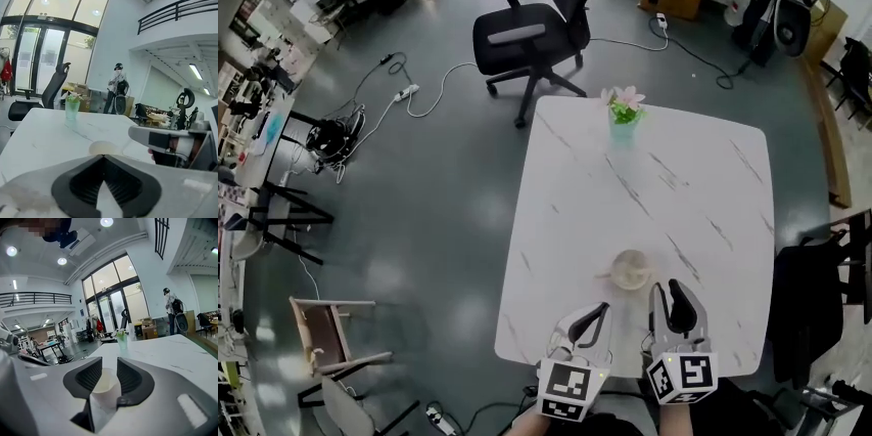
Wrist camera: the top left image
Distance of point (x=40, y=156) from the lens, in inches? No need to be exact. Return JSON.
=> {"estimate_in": 8}
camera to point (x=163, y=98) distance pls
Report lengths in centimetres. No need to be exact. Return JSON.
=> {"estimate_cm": 403}
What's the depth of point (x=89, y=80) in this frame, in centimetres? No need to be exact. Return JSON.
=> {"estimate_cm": 262}
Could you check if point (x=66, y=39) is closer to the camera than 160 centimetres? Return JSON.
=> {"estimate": false}
